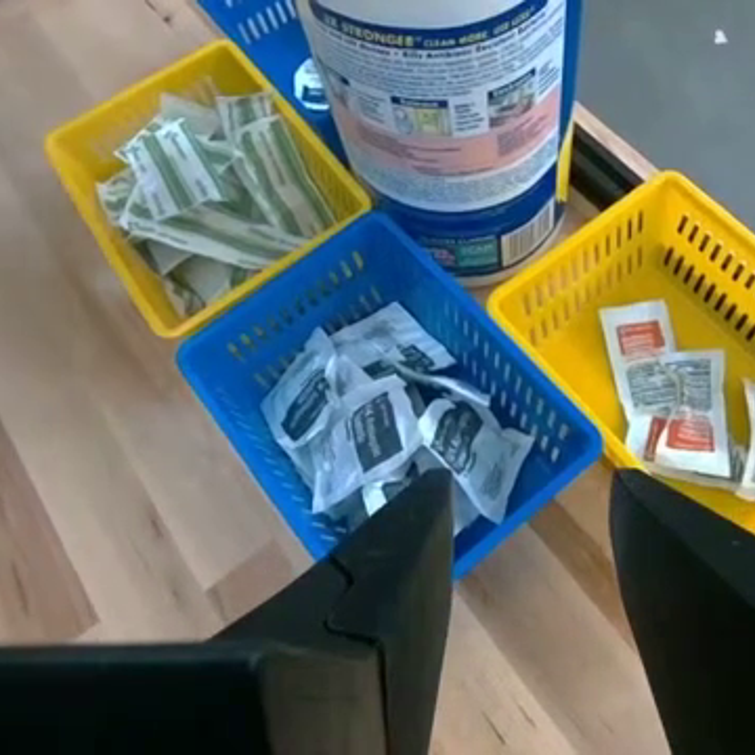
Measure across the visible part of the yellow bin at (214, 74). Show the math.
True size ≈ 11.4 cm
Opposite edges: (101, 247), (294, 114)
Apparent size = √((294 - 101)² + (247 - 114)²) = 234 px
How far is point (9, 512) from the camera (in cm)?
32.6
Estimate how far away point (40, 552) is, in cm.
31.7
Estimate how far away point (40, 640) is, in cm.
30.0
